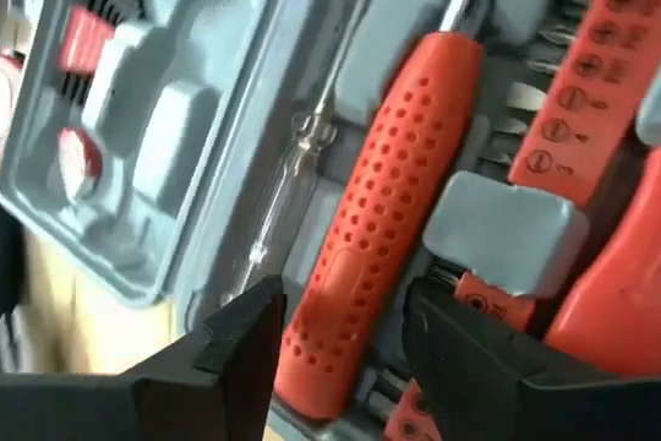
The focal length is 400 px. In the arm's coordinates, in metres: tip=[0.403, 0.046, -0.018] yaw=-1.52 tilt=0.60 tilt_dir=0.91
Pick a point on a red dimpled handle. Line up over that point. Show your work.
Red dimpled handle: pixel (391, 210)
Where the gripper would land: (350, 293)
Gap right in the image ≈ 0.016 m
Gap up in the image ≈ 0.022 m
Image right, in the arm's axes = (cos(yaw), sin(yaw)) = (cos(-1.52), sin(-1.52)) = (0.051, -0.999)
Image up, in the arm's axes = (-sin(yaw), cos(yaw)) = (0.999, 0.051)
Move = gap right · image right + gap up · image up = 0.016 · (0.051, -0.999) + 0.022 · (0.999, 0.051) = (0.023, -0.015) m
New position = tip + move = (0.403, 0.046) + (0.023, -0.015) = (0.426, 0.031) m
Length of the move = √(0.023² + (-0.015)²) = 0.027 m
Lined up to begin with (within 0.02 m)? 0.027 ≥ 0.02, so no
